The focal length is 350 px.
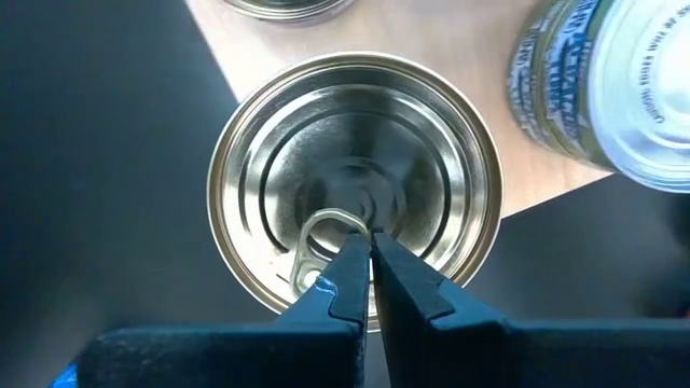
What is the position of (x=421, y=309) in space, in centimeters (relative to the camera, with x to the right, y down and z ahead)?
(1.4, 2.1, 6.2)

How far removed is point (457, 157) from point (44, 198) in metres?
0.259

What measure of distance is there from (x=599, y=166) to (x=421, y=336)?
0.111m

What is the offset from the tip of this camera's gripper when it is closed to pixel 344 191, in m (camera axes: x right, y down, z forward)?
(-0.010, -0.019, 0.002)

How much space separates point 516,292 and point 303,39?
0.204 meters

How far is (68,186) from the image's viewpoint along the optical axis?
0.223 metres

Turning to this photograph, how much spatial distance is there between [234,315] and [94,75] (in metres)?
0.175

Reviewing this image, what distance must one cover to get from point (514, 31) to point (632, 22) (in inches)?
2.53

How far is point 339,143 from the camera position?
109 millimetres

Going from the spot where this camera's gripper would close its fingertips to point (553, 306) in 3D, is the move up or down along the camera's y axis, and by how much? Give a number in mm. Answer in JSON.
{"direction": "down", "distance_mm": 58}

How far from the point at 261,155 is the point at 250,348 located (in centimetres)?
8.2

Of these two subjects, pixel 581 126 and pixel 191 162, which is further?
pixel 191 162

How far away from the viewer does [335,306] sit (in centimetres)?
6.3

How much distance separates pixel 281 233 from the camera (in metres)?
0.113

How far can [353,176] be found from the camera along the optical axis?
4.37 inches

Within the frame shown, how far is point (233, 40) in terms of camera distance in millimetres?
165

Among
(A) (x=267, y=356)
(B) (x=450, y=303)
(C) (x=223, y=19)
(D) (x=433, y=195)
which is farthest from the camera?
(C) (x=223, y=19)

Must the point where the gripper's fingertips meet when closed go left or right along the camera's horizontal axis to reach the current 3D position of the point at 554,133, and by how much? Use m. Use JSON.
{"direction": "right", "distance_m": 0.075}

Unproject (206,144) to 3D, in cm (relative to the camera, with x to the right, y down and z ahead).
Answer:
(-8.4, -3.0, 21.5)

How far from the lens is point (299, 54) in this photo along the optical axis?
0.167m

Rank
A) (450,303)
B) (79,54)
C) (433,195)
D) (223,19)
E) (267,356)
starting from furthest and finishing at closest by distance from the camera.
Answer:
(79,54), (223,19), (433,195), (450,303), (267,356)

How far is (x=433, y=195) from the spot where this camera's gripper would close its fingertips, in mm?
26

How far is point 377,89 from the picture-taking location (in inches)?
4.02

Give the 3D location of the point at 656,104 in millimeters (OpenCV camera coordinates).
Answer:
(101, -29, 111)

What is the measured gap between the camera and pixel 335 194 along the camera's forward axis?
11.1cm

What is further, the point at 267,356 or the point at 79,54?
the point at 79,54

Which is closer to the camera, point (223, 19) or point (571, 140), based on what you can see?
point (571, 140)
